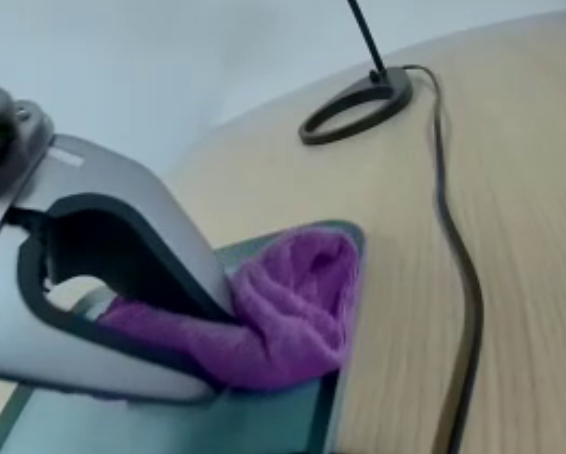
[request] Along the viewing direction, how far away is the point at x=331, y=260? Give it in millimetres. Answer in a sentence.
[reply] The camera sees the point at x=331, y=260 at a depth of 149 mm.
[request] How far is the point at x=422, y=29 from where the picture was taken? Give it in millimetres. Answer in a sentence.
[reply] The photo places the point at x=422, y=29 at a depth of 671 mm.
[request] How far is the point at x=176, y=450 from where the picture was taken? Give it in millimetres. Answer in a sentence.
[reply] The point at x=176, y=450 is at a depth of 133 mm.
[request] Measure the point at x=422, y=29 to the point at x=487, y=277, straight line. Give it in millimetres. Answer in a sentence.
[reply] The distance of the point at x=422, y=29 from the point at x=487, y=277 is about 756 mm.
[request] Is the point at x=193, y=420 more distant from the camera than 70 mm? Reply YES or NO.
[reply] YES.
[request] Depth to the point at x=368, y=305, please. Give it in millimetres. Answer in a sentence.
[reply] The estimated depth of the point at x=368, y=305 from the camera is 149 mm.
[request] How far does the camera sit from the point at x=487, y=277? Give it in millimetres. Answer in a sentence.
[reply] The camera is separated from the point at x=487, y=277 by 124 mm.
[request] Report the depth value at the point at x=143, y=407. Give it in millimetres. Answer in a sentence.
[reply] From where the picture was taken, the point at x=143, y=407 is about 164 mm away.
